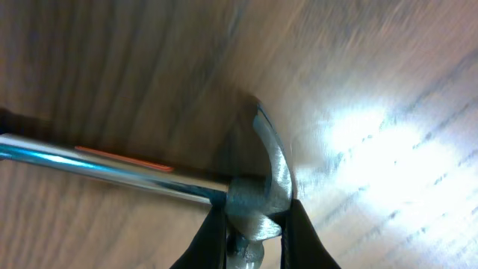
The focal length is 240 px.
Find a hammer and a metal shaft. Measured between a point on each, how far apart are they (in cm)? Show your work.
Hammer: pixel (256, 214), depth: about 8.1 cm
Metal shaft: pixel (199, 187), depth: about 9.0 cm
Difference in the image plane: about 2.2 cm
Depth difference = 9.0 - 8.1 = 0.9 cm
Straight-line distance = sqrt(difference in the image plane^2 + depth difference^2) = sqrt(2.2^2 + 0.9^2) = 2.4 cm
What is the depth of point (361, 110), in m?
0.08
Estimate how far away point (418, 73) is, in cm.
7.5
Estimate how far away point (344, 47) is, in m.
0.07
